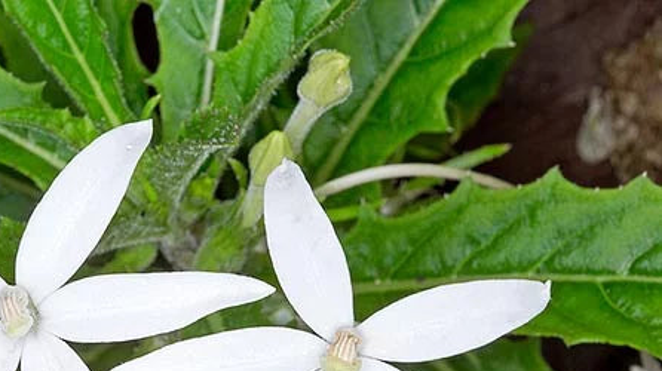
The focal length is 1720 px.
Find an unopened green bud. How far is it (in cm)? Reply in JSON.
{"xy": [261, 171], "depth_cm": 22.0}
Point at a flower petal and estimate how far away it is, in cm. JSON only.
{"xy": [143, 304], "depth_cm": 19.3}
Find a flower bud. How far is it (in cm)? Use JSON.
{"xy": [327, 79], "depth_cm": 21.5}
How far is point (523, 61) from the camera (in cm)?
30.2
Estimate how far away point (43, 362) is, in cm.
20.0
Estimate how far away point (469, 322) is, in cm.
19.5
